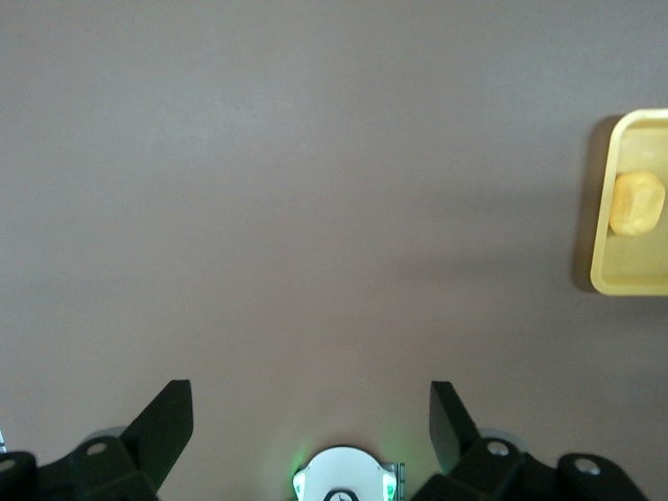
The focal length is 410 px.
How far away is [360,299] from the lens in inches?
24.88

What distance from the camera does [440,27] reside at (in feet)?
1.74

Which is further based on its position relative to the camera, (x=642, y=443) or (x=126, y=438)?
(x=642, y=443)

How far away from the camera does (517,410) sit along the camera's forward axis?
2.164 feet

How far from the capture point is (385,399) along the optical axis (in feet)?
2.21

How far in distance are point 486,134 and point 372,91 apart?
0.17 m

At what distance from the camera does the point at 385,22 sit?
1.746 feet

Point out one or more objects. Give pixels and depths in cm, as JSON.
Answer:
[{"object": "potato", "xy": [637, 204], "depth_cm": 53.4}]

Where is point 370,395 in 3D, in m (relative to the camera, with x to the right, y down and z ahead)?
(0.055, 0.234, 0.674)

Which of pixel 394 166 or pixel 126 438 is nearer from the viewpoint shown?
pixel 126 438

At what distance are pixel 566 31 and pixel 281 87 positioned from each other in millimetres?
383

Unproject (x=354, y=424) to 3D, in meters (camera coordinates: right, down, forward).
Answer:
(0.029, 0.289, 0.689)

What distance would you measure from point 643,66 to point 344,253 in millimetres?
468

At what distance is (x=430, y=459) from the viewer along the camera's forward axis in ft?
2.28

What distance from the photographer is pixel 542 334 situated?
62.7 centimetres

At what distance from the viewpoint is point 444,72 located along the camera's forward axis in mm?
543

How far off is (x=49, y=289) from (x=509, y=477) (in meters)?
0.77

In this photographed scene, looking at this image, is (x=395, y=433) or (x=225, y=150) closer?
(x=225, y=150)
